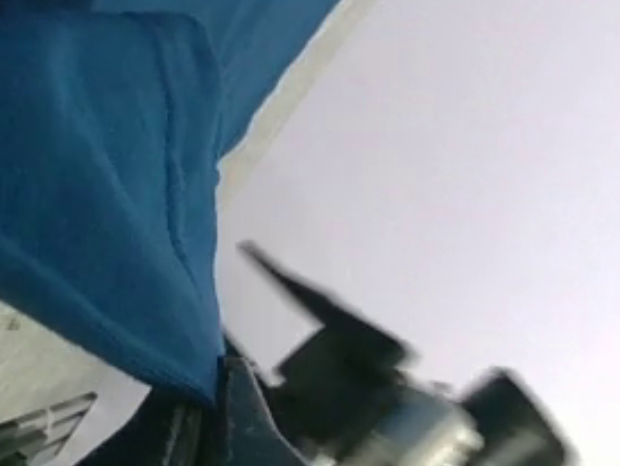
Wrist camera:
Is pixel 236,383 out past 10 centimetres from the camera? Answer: yep
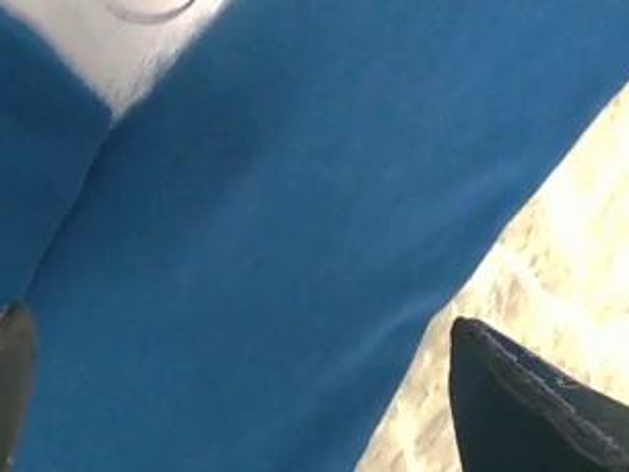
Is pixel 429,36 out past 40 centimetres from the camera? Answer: nope
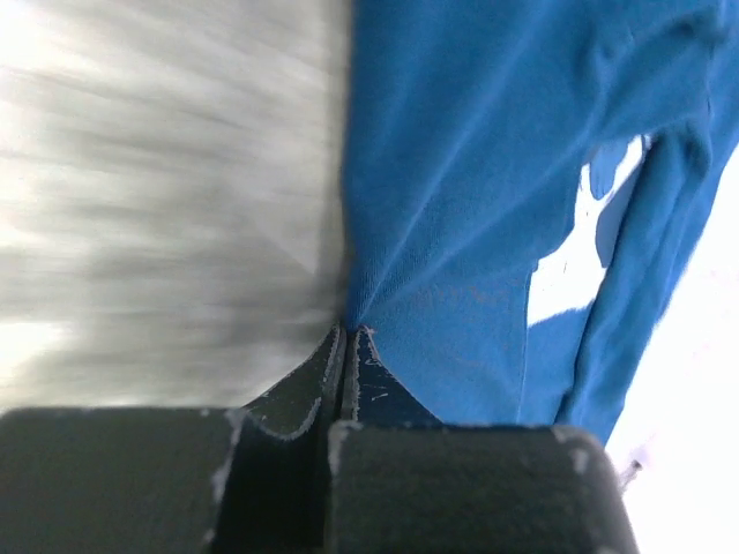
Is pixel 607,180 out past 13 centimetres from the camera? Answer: yep
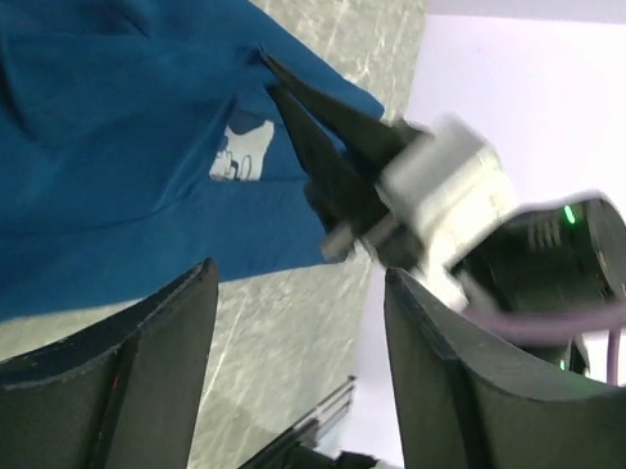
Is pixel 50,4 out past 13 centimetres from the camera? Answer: yep
